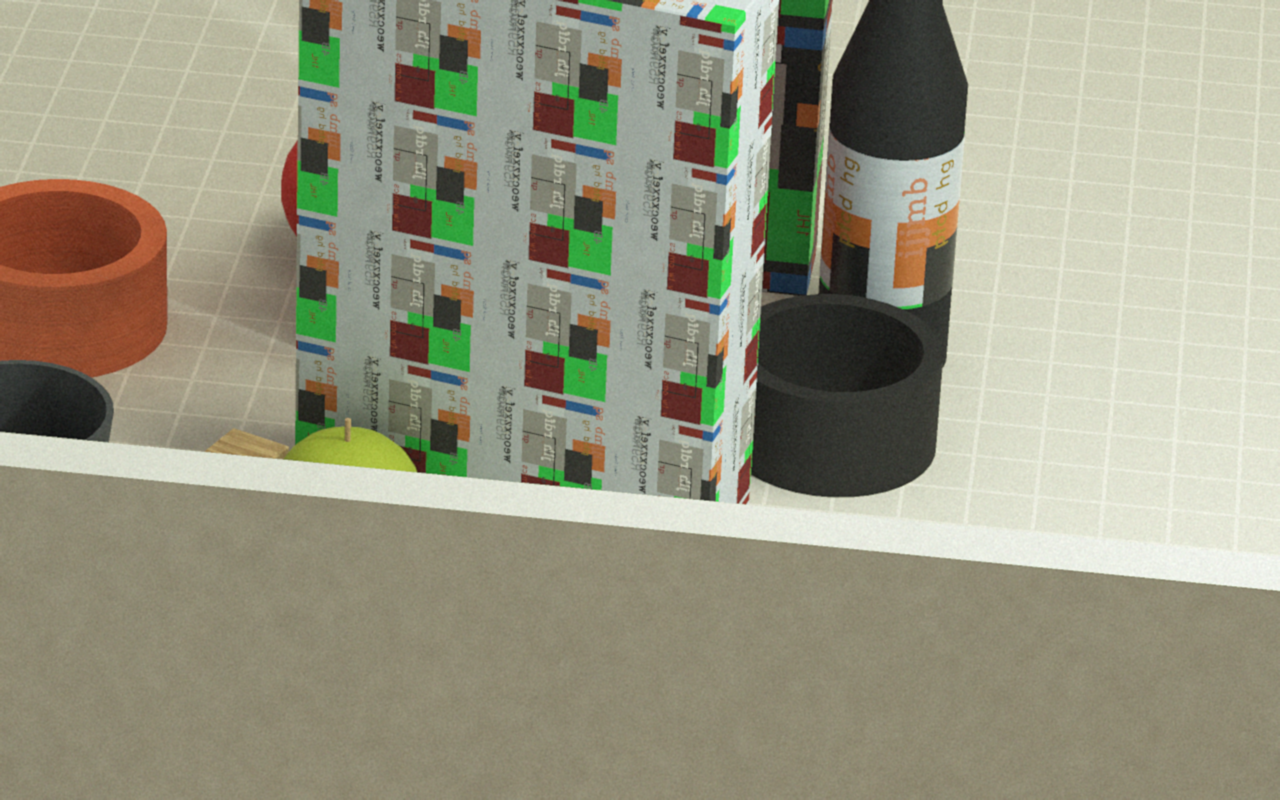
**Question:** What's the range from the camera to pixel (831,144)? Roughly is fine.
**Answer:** Approximately 2.4 metres.

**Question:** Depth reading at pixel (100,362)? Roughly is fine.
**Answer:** Approximately 2.4 metres.

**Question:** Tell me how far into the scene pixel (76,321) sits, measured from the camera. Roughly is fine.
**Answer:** Approximately 2.4 metres.

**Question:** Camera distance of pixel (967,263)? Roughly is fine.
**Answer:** Approximately 2.6 metres.

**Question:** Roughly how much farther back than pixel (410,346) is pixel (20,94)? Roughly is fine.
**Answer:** Approximately 0.4 metres.

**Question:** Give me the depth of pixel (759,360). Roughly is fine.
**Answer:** Approximately 2.4 metres.

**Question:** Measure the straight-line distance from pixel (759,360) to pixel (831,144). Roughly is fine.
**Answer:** Approximately 0.1 metres.

